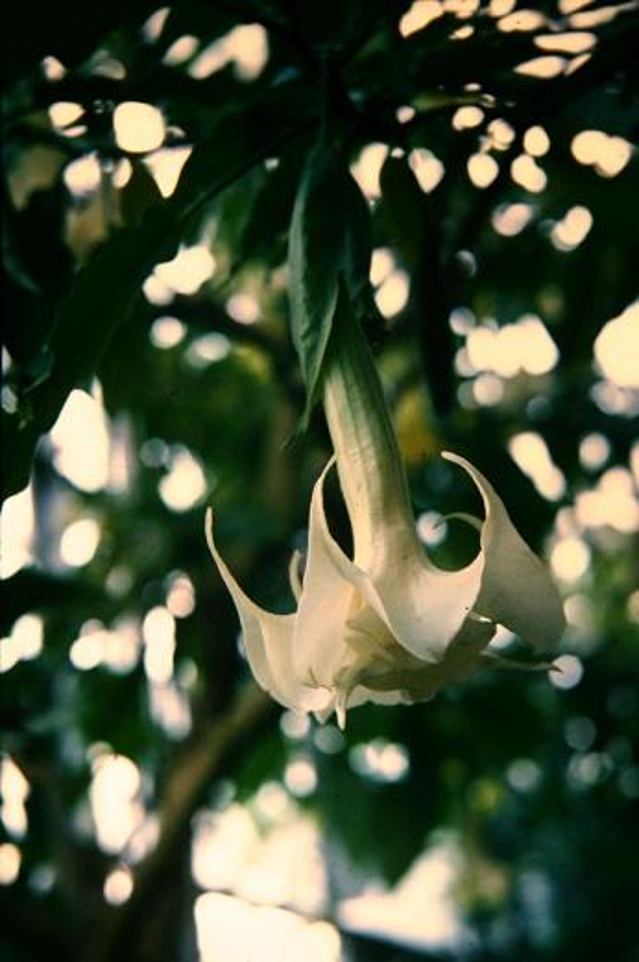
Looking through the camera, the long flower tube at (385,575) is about 911 mm away.
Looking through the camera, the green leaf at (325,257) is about 1007 mm away.
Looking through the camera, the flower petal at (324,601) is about 887 mm away.
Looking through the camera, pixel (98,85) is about 1238 mm away.
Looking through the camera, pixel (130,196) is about 1351 mm away.
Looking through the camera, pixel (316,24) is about 1200 mm away.
